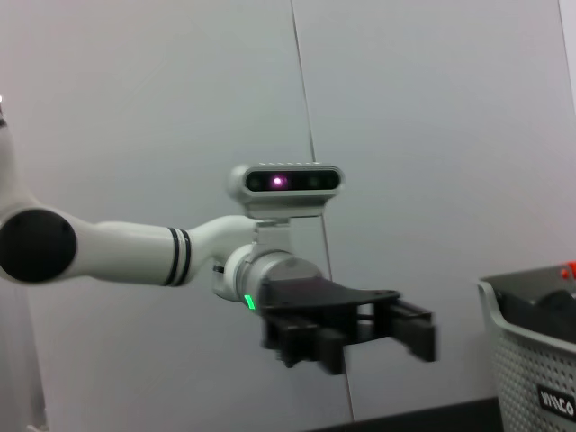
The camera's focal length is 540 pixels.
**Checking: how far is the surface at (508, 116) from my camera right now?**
Roughly 817 millimetres

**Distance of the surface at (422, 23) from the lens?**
Roughly 797 millimetres

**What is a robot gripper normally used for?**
Grasping and holding objects

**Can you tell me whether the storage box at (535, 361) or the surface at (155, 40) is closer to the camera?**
The storage box at (535, 361)

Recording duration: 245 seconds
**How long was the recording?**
The recording was 245 seconds long.

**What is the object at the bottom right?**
A grey plastic basket

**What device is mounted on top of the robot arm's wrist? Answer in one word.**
Camera

